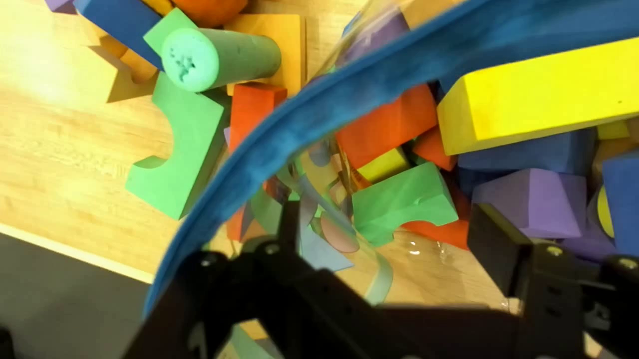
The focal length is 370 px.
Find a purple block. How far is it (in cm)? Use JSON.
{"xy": [537, 196], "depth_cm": 22.4}
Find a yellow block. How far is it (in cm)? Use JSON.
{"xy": [542, 96], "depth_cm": 18.5}
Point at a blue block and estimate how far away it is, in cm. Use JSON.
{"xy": [125, 18], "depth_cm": 28.9}
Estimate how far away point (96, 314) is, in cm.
209.0
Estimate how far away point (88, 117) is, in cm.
44.5
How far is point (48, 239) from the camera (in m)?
0.540
